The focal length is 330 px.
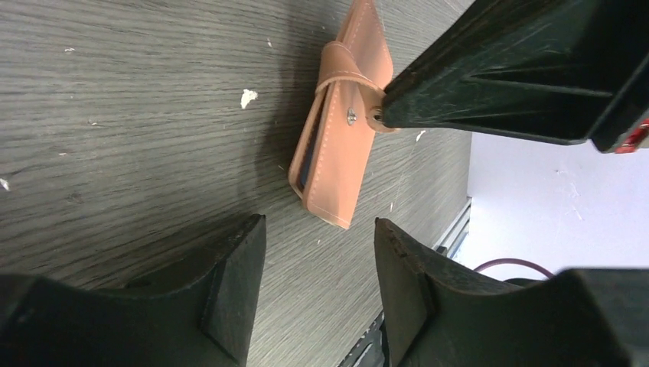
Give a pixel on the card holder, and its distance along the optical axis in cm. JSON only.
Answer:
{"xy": [340, 164], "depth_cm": 16.0}

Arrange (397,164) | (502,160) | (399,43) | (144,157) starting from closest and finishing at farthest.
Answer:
(144,157) → (399,43) → (397,164) → (502,160)

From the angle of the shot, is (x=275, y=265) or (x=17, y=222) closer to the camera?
(x=17, y=222)

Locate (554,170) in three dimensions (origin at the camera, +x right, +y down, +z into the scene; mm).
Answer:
(378, -24, 538)

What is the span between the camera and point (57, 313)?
0.122 ft

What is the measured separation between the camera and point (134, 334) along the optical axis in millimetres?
52

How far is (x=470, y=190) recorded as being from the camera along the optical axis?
2.031 feet

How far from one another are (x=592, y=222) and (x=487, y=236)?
16.5 cm

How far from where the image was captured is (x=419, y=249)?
0.340ft

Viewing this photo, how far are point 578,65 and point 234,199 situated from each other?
141 millimetres

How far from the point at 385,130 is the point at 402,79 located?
2.5cm

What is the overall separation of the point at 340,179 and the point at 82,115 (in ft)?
0.353

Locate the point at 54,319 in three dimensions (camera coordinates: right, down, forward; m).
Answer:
(-0.031, 0.015, 0.037)

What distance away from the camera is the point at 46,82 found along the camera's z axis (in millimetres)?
82

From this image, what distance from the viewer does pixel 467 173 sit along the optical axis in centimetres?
58.1

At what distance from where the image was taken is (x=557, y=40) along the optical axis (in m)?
0.111

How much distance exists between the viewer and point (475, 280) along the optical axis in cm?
7.7

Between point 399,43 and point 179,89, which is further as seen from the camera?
point 399,43
